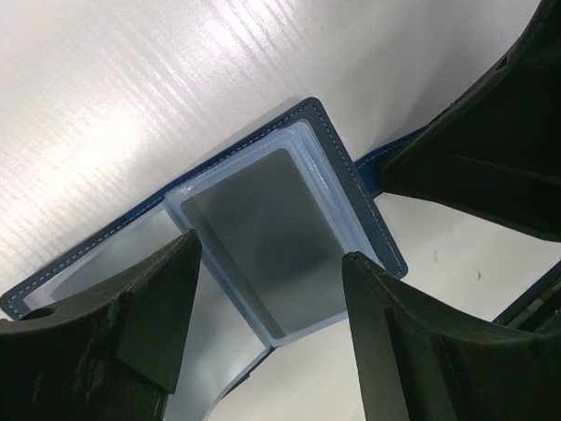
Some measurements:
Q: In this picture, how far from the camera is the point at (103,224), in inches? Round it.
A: 6 inches
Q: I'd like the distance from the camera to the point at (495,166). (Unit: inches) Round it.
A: 5 inches
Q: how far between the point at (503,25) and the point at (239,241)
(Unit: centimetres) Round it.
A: 17 centimetres
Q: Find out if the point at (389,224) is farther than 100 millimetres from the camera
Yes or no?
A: yes
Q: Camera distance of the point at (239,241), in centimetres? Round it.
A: 16 centimetres
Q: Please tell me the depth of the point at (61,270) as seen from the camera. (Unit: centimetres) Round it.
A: 15 centimetres
